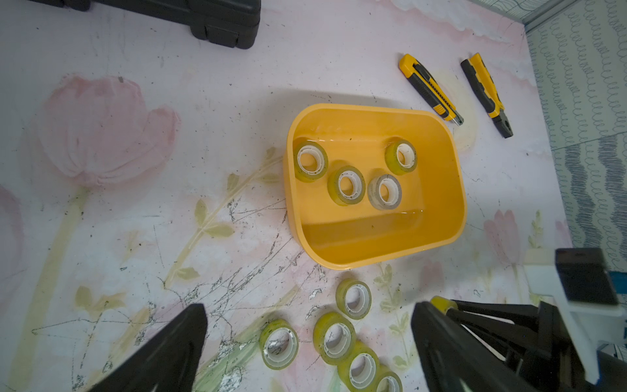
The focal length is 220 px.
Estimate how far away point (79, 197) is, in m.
0.201
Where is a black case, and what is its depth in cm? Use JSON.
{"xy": [223, 22], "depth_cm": 23.4}
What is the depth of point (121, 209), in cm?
21.1
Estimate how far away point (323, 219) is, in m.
0.283
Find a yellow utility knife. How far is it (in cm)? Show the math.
Location: (416, 74)
Endpoints: (403, 56), (457, 125)
Span in the image = √((457 − 403)² + (125 − 56)²) = 88 px
Actual span ≈ 14.9 cm
Depth = focal length × actual span / span in the image = 220 × 14.9 / 88 = 37.2 cm
